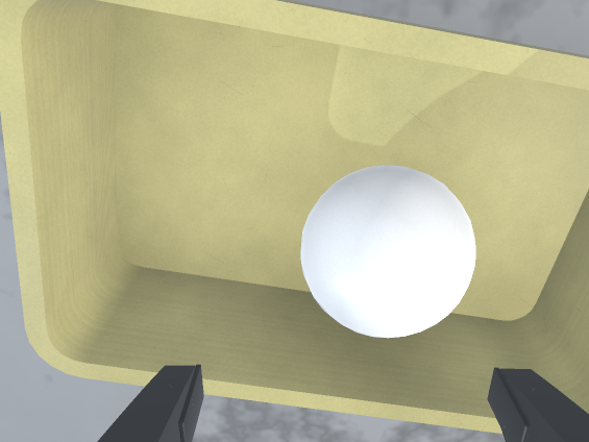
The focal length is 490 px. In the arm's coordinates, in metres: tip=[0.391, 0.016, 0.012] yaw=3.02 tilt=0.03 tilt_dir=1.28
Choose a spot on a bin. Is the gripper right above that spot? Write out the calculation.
Bin: pixel (234, 164)
Where the gripper would land: (332, 247)
Gap right in the image ≈ -0.041 m
Gap up in the image ≈ 0.012 m
Image right, in the arm's axes = (cos(yaw), sin(yaw)) = (cos(3.02), sin(3.02)) = (-0.993, 0.121)
Image up, in the arm's axes = (-sin(yaw), cos(yaw)) = (-0.121, -0.993)
Move = gap right · image right + gap up · image up = -0.041 · (-0.993, 0.121) + 0.012 · (-0.121, -0.993) = (0.039, -0.017) m
Target = tip + move = (0.391, 0.016) + (0.039, -0.017) = (0.430, -0.001) m
Distance to move = √(0.039² + (-0.017)²) = 0.043 m
Lined up (within 0.02 m)? 0.043 ≥ 0.02, so no
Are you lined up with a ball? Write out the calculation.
Ball: pixel (388, 251)
Where the gripper would land: (332, 247)
Gap right in the image ≈ 0.018 m
Gap up in the image ≈ 0.003 m
Image right, in the arm's axes = (cos(yaw), sin(yaw)) = (cos(3.02), sin(3.02)) = (-0.993, 0.121)
Image up, in the arm's axes = (-sin(yaw), cos(yaw)) = (-0.121, -0.993)
Move = gap right · image right + gap up · image up = 0.018 · (-0.993, 0.121) + 0.003 · (-0.121, -0.993) = (-0.018, -0.001) m
Target = tip + move = (0.391, 0.016) + (-0.018, -0.001) = (0.373, 0.015) m
Distance to move = √((-0.018)² + (-0.001)²) = 0.018 m
Lined up (within 0.02 m)? 0.018 < 0.02, so yes
